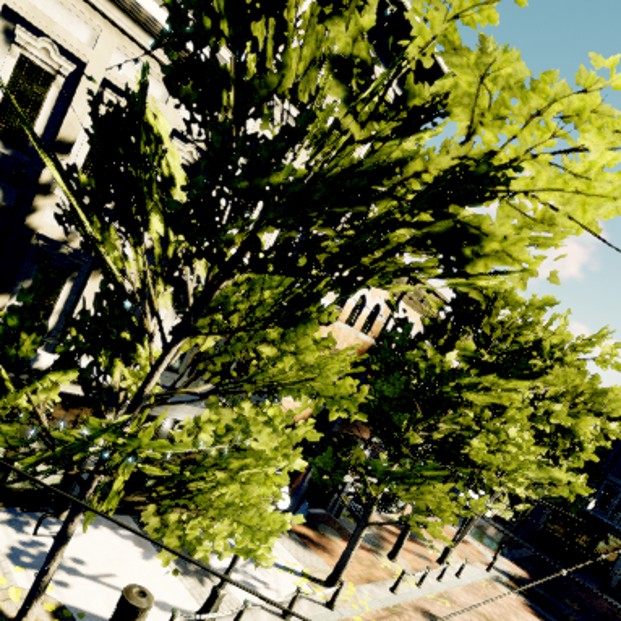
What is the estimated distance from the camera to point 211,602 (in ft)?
33.4

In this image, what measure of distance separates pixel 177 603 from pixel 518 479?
28.4 ft

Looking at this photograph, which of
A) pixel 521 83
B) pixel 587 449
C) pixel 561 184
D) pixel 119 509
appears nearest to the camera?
pixel 521 83

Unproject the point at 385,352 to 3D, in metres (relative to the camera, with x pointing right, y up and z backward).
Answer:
(1.86, -1.16, -13.49)

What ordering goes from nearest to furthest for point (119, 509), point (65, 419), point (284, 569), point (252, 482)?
point (252, 482), point (65, 419), point (119, 509), point (284, 569)

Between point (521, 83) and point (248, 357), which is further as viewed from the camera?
point (248, 357)

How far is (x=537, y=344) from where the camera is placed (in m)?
12.7

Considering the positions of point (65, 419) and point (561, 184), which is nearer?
point (561, 184)

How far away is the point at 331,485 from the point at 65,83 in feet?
38.0

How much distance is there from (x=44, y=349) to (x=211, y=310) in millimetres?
4105

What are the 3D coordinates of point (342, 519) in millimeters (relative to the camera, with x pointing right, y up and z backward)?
(1314, -8775, -20892)

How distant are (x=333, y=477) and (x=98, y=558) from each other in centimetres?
664

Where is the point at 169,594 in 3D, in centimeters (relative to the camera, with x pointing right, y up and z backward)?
(-312, -629, -1058)

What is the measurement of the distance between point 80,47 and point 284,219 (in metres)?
5.87

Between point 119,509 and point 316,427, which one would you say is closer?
point 119,509

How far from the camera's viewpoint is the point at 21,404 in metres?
6.89

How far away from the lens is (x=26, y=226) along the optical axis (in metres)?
9.18

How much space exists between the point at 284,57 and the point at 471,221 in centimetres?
297

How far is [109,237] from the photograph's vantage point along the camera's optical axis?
7220 mm

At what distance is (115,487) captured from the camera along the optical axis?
17.4 ft

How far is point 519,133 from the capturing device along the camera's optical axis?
5235 millimetres

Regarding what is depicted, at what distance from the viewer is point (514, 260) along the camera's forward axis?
20.6ft

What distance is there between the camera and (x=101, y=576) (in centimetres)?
1002
